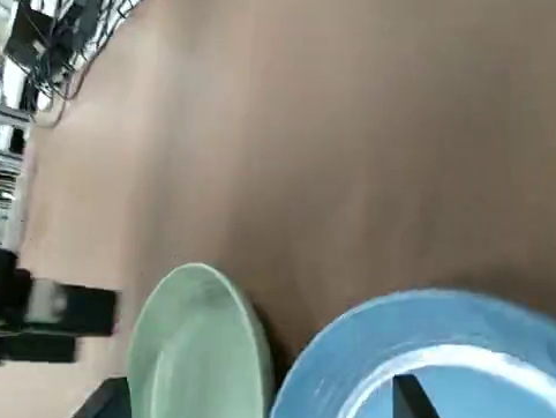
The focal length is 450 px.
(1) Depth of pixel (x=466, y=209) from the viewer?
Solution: 20.0 cm.
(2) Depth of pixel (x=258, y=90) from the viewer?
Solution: 36.5 cm.
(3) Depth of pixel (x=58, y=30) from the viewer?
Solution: 100.9 cm.
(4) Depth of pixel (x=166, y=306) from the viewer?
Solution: 37.7 cm.
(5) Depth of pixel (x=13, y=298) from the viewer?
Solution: 23.0 cm.
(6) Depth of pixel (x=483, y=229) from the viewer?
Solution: 19.1 cm.
